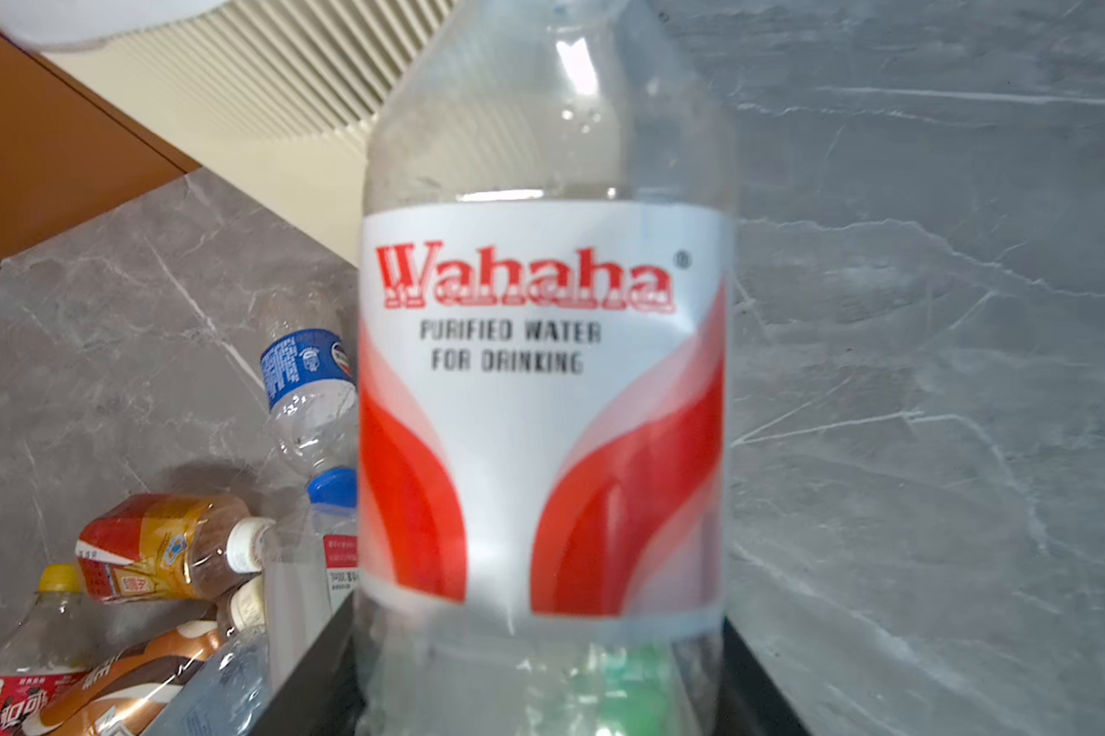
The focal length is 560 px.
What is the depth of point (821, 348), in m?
0.306
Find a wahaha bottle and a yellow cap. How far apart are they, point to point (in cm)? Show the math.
Wahaha bottle: pixel (550, 178), depth ≈ 7.0 cm
Yellow cap: pixel (59, 582), depth ≈ 39.3 cm
Difference across the image ≈ 39.2 cm
Depth difference = 39.3 − 7.0 = 32.3 cm
Total distance = √(difference across the image² + depth difference²) = √(39.2² + 32.3²) = 50.8 cm
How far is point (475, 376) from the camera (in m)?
0.069
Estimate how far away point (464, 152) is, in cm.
7.2
